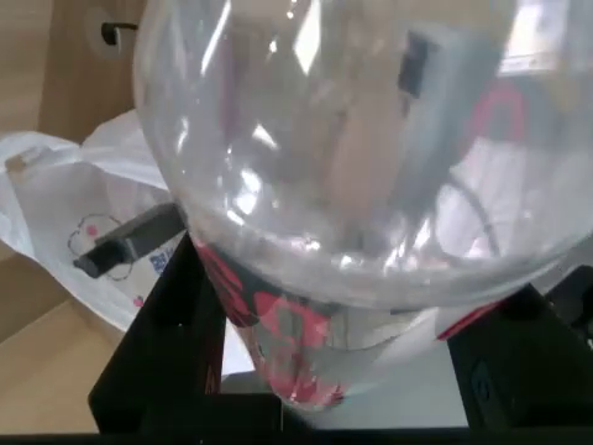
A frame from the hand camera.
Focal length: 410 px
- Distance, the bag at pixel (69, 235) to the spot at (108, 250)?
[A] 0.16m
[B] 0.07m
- B
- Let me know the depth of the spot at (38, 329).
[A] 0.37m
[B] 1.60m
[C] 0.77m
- C
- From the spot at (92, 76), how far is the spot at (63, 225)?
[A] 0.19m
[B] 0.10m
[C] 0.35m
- A
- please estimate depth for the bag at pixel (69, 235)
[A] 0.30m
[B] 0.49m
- B
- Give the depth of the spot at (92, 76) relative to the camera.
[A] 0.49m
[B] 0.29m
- A
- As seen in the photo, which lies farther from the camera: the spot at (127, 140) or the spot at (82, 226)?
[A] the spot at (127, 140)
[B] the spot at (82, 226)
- B
